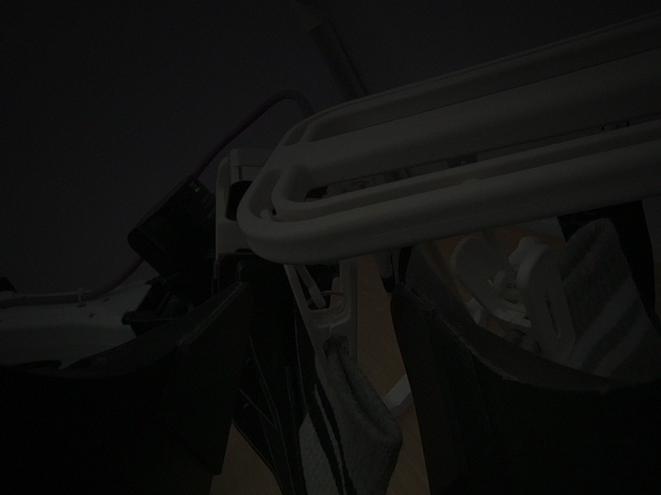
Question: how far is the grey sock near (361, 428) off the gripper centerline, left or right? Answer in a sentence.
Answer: Taken left-right from the claw, the grey sock near (361, 428) is located 0.6 inches right.

